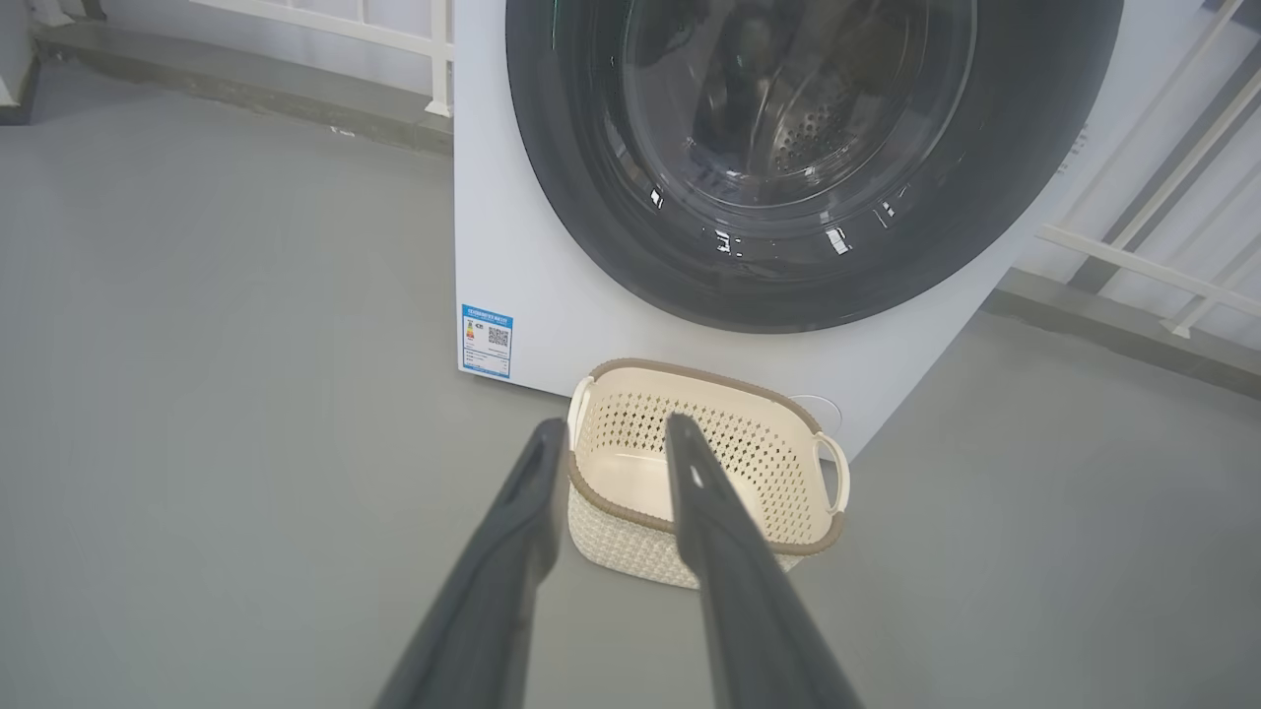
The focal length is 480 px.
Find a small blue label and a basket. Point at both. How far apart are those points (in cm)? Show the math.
Small blue label: pixel (484, 326), depth: about 57.7 cm
Basket: pixel (763, 434), depth: about 58.0 cm
Gap in the image plane: about 36.1 cm
Depth gap = 58.0 - 57.7 = 0.3 cm
Total distance = sqrt(gap in the image plane^2 + depth gap^2) = sqrt(36.1^2 + 0.3^2) = 36.1 cm
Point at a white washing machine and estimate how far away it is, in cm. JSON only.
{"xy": [763, 173], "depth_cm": 45.6}
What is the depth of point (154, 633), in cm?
35.4
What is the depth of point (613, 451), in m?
0.593
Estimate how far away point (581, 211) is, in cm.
45.1
